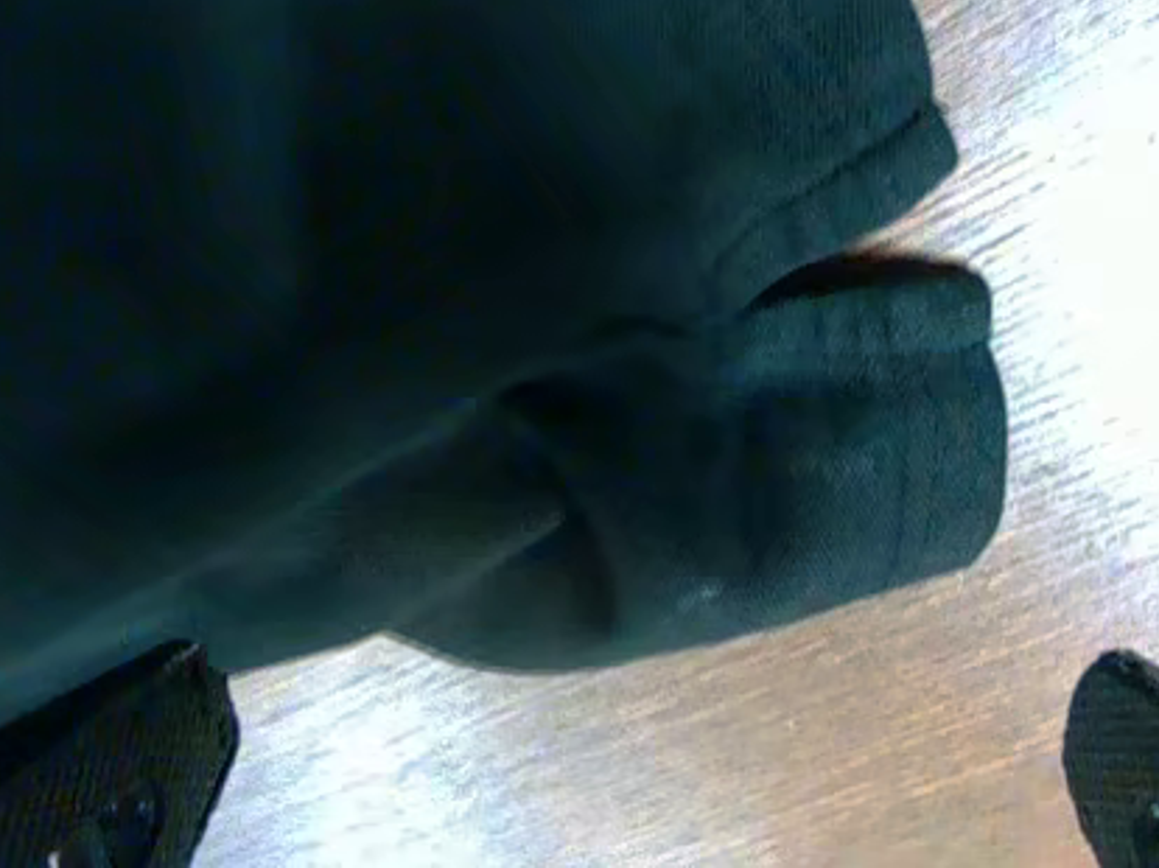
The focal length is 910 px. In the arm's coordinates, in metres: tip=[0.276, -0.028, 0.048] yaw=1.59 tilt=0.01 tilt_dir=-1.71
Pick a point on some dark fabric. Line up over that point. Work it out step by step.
Dark fabric: pixel (309, 169)
Spot straight below the gripper: (652, 466)
Offset right in the image ≈ -0.048 m
Offset up in the image ≈ 0.043 m
Image right, in the arm's axes = (cos(yaw), sin(yaw)) = (cos(1.59), sin(1.59)) = (-0.019, 1.000)
Image up, in the arm's axes = (-sin(yaw), cos(yaw)) = (-1.000, -0.019)
Move = offset right × image right + offset up × image up = -0.048 × (-0.019, 1.000) + 0.043 × (-1.000, -0.019) = (-0.042, -0.049) m
Goal = tip + move = (0.276, -0.028) + (-0.042, -0.049) = (0.234, -0.077) m
Distance to move = √((-0.042)² + (-0.049)²) = 0.065 m
Lined up before moving (within 0.02 m)? 0.065 ≥ 0.02, so no
